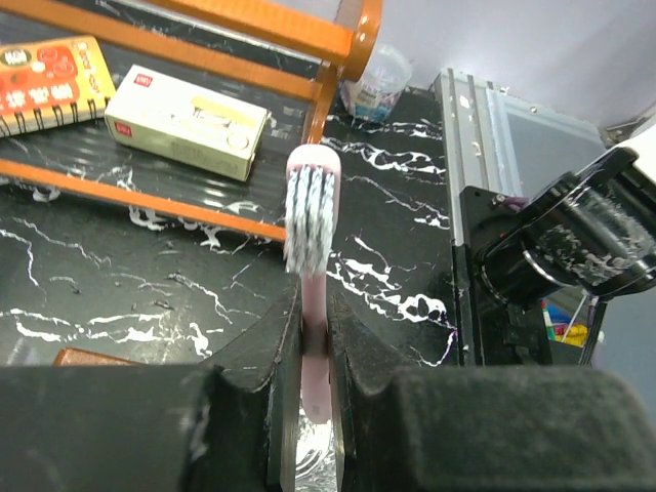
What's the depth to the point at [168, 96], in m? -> 0.308
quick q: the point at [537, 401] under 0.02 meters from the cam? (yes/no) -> no
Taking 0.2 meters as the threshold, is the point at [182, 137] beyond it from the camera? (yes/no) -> yes
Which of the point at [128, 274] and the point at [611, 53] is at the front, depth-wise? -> point at [128, 274]
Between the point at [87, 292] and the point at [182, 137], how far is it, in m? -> 0.128
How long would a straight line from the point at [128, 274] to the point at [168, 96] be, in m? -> 0.139
